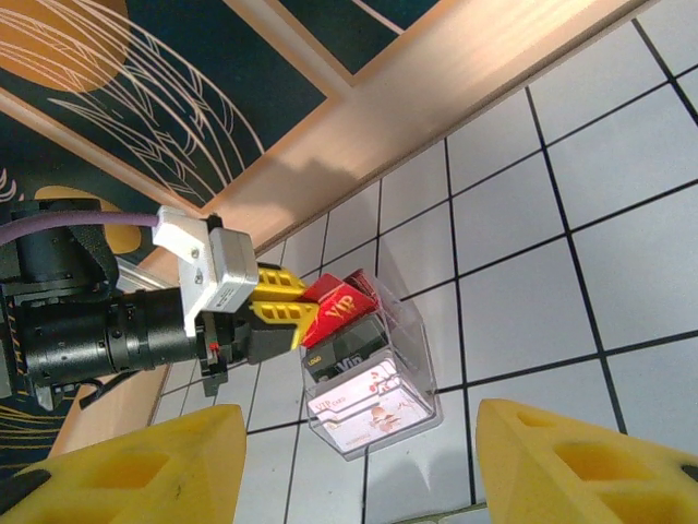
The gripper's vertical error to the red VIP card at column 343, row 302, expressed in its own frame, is 5in down.
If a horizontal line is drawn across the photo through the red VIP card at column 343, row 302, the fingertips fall below it.
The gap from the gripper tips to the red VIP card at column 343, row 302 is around 11in.
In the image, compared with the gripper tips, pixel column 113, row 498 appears lower.
